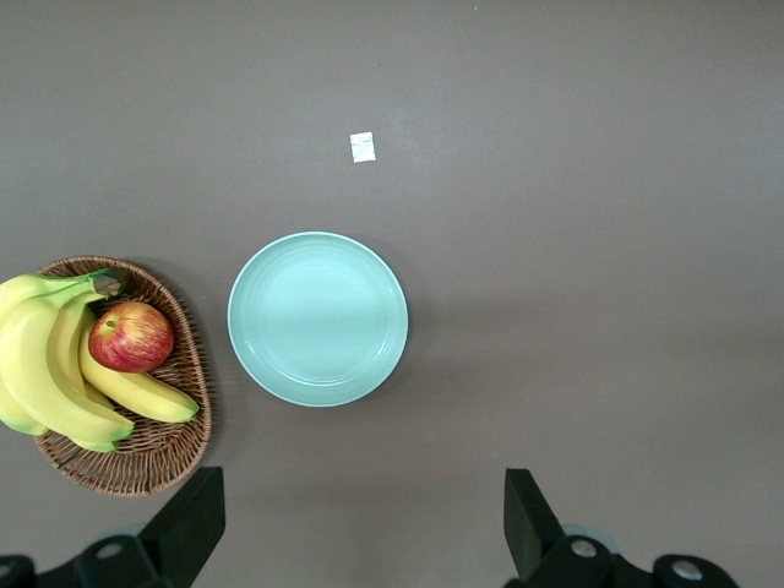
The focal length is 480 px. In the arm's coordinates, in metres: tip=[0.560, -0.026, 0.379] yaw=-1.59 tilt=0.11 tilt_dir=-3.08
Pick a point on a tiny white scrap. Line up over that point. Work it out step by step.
Tiny white scrap: pixel (364, 147)
Going straight down, the gripper lands at: (383, 288)
Error right in the image ≈ -0.018 m
Error up in the image ≈ 0.154 m
Image right, in the arm's axes = (cos(yaw), sin(yaw)) = (cos(-1.59), sin(-1.59)) = (-0.019, -1.000)
Image up, in the arm's axes = (-sin(yaw), cos(yaw)) = (1.000, -0.019)
Move = error right × image right + error up × image up = -0.018 × (-0.019, -1.000) + 0.154 × (1.000, -0.019) = (0.154, 0.015) m
Target = tip + move = (0.560, -0.026) + (0.154, 0.015) = (0.714, -0.011) m
Length of the move = √(0.154² + 0.015²) = 0.155 m
Lined up already (within 0.02 m)? 0.155 ≥ 0.02, so no
